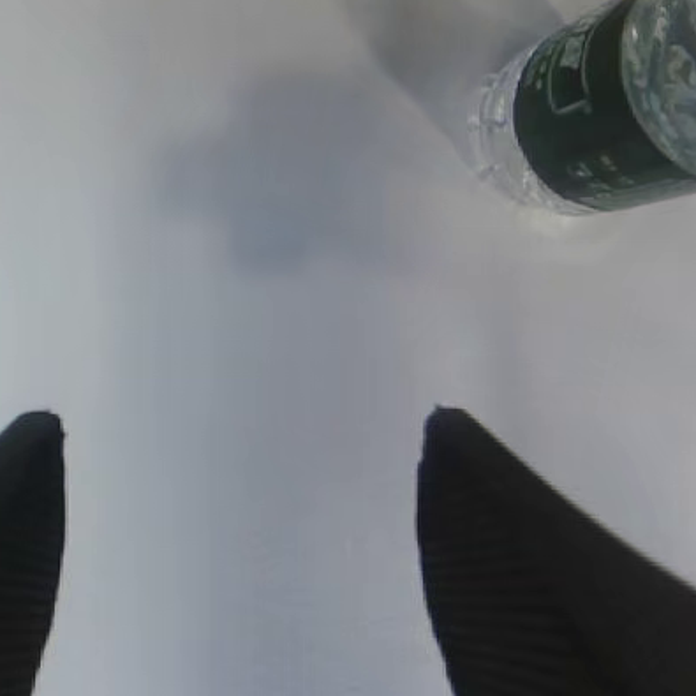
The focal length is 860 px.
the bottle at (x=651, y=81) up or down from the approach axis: Up.
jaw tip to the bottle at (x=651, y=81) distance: 5.4 in.
